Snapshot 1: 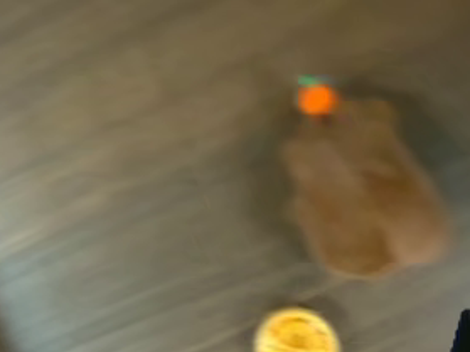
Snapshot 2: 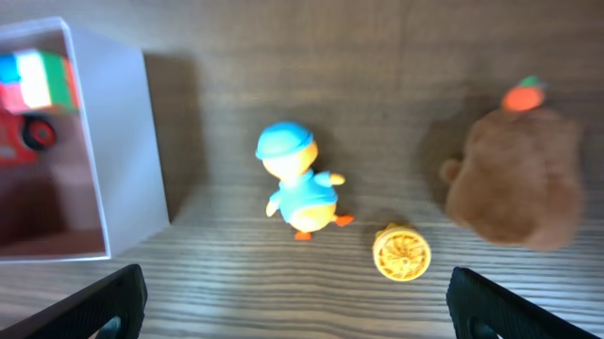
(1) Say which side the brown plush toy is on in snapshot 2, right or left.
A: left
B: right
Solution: B
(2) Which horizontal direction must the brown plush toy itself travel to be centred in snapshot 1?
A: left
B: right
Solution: A
